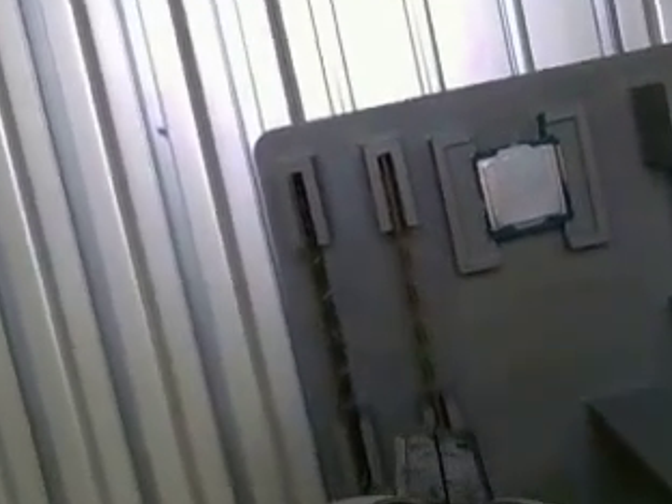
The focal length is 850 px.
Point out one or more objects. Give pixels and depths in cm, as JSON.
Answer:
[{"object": "shiny square chip", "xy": [522, 184], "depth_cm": 34.5}, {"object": "ram", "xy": [410, 311], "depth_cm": 36.3}, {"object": "matte grey holder", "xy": [543, 341], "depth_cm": 36.5}, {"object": "ribbed aluminium table", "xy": [110, 233], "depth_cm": 37.1}]

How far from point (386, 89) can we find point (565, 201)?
8.9 cm

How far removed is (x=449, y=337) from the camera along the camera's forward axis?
36.4cm

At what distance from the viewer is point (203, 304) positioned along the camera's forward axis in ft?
1.23

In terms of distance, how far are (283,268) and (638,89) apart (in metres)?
0.17

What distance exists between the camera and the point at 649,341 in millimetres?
364

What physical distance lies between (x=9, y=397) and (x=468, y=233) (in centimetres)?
21.2

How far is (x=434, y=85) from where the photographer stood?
360 millimetres

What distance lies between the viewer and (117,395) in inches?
14.96

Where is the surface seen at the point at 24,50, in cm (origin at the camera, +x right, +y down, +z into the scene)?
(-13.1, -8.5, 36.2)

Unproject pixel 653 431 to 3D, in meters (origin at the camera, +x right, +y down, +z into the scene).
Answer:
(0.121, 0.068, 0.321)

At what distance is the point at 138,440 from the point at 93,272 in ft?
0.25

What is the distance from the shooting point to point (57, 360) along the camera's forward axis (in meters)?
0.38

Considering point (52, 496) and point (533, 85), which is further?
point (52, 496)

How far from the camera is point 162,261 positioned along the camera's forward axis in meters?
0.37

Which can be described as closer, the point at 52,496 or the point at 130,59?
the point at 130,59

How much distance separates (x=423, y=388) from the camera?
36.7cm

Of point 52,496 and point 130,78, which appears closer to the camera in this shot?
point 130,78
